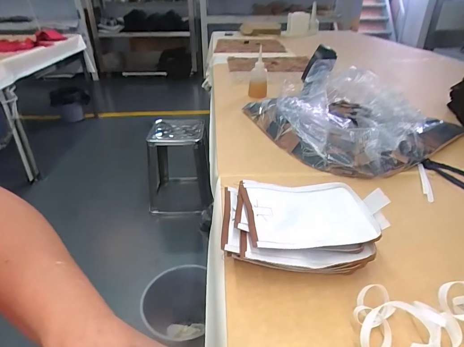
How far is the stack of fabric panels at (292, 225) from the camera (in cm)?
44.5
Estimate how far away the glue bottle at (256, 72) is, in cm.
104.1
